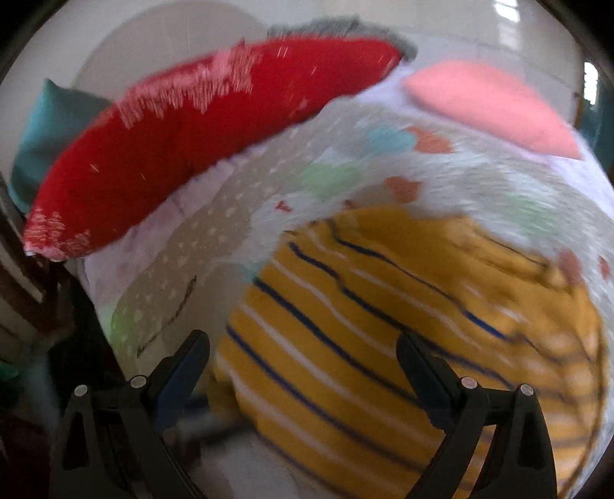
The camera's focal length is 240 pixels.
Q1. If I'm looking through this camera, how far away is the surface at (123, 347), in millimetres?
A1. Roughly 218 mm.

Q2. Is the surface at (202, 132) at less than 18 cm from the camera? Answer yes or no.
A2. no

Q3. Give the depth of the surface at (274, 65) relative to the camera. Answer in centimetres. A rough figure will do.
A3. That's 32 cm.

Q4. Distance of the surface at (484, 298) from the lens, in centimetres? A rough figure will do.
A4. The surface at (484, 298) sits about 16 cm away.

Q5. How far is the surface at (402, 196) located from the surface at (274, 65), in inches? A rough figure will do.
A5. I'd say 13 in.

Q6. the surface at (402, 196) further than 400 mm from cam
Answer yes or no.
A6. no

